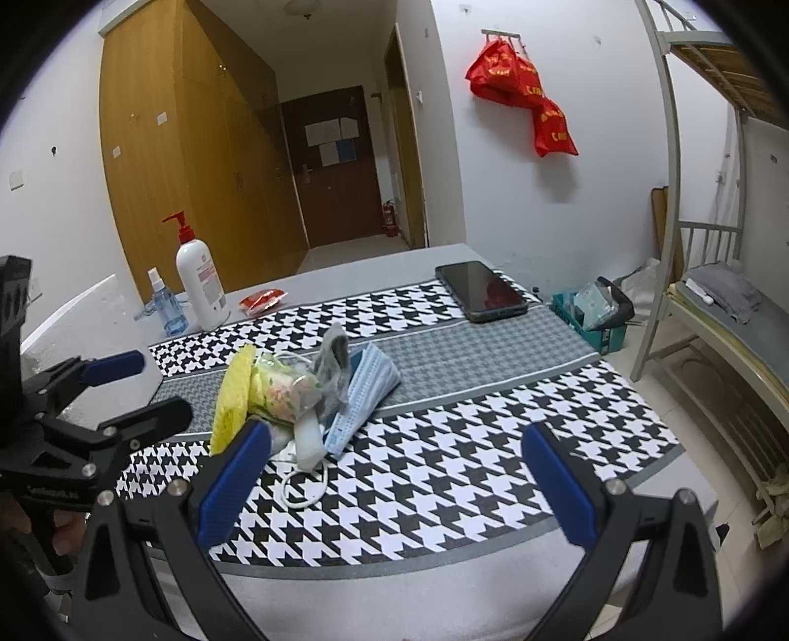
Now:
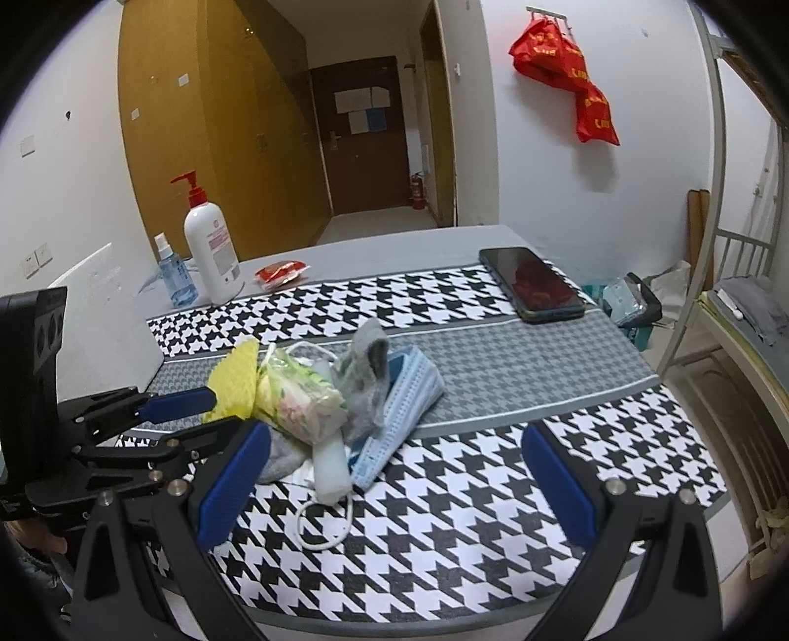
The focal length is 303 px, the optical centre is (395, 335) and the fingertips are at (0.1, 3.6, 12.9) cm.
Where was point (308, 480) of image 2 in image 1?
[291, 453]
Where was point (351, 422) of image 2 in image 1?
[323, 403]
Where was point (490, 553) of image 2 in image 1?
[443, 501]
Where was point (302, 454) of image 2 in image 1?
[286, 435]
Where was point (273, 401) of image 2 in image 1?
[263, 390]
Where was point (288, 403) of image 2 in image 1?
[275, 387]
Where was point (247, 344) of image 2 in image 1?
[243, 351]
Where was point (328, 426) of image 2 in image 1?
[306, 402]
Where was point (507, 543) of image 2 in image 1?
[457, 493]
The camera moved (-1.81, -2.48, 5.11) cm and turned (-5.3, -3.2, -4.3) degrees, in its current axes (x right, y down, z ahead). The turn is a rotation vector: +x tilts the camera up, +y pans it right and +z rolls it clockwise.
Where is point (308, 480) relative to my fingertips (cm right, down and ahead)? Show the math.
Same point in image 1: (291, 453)
Lens distortion: too large to triangulate
Depth by eye: about 16.2 cm
Right of the camera: about -5.2 cm
Down from the camera: about 8.7 cm
Offset = (right, down, depth) - fingertips = (-5.2, 8.7, 16.2) - (0.1, 3.6, 12.9) = (-5.3, 5.1, 3.3) cm
If I closed now, would that point be between the fingertips? no
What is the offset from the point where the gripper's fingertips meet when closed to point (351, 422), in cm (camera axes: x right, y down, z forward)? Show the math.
Same point in image 1: (323, 403)
Lens distortion: small
Corrected for the turn = (323, 403) rotated by (5.3, 3.2, 4.3) degrees = (338, 369)
Disparity in y = 369 - 422 = -53 px
Pixels from centre = 369 - 335 = 34 px
Depth = (focal length * move down - pixels from centre * move ahead) / disparity = (303 * (-2.48) - 34 * 5.11) / (-53) = (-751.44 - 173.74) / (-53) = -925.18 / (-53) = 17.5 cm
Right of the camera: about -2.6 cm
Down from the camera: about 5.2 cm
Offset = (right, down, depth) - fingertips = (-2.6, 5.2, 17.5) - (0.1, 3.6, 12.9) = (-2.7, 1.6, 4.6) cm
If I closed now, would that point be between the fingertips? no
